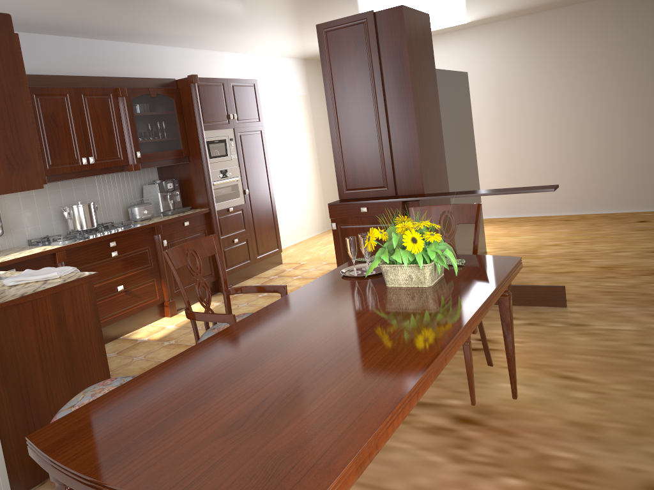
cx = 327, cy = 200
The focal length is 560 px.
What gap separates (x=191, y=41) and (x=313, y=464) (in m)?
5.26

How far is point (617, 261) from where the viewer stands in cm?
464

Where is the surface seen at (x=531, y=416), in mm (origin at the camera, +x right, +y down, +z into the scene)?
(894, 946, 2465)

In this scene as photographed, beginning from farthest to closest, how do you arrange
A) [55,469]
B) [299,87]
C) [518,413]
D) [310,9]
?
[299,87]
[310,9]
[518,413]
[55,469]

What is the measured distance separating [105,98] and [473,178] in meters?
3.32

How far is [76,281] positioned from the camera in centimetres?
266

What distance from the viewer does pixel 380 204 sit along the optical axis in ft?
13.9

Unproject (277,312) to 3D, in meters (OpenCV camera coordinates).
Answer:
(-0.17, 0.38, 1.89)

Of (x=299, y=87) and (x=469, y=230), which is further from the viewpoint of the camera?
(x=299, y=87)

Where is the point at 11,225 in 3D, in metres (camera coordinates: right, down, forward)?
(-2.38, 0.19, 4.26)

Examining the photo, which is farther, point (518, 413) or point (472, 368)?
point (518, 413)

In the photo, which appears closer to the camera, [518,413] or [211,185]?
[518,413]

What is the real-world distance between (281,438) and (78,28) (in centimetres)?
435

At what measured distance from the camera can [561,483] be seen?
2.00m

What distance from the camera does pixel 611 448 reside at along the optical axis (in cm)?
216

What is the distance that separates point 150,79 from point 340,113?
1750 millimetres

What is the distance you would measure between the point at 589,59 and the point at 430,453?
5.64m

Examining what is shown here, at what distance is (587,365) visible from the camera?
2866mm

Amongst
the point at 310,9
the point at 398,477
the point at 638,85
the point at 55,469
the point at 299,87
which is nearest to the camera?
the point at 55,469

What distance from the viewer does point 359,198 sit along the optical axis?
14.8ft

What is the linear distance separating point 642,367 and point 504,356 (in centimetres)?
67

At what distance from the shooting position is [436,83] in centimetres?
462

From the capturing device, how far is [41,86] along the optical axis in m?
4.05
